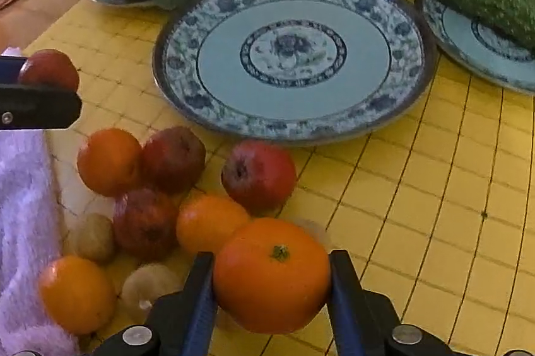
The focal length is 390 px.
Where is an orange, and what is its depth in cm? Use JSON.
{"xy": [272, 272], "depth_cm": 9.8}
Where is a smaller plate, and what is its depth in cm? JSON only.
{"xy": [486, 53], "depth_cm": 23.3}
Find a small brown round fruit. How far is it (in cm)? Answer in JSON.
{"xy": [47, 67], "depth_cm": 14.8}
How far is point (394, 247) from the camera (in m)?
0.168
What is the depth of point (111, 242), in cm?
16.2
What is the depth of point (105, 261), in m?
0.162
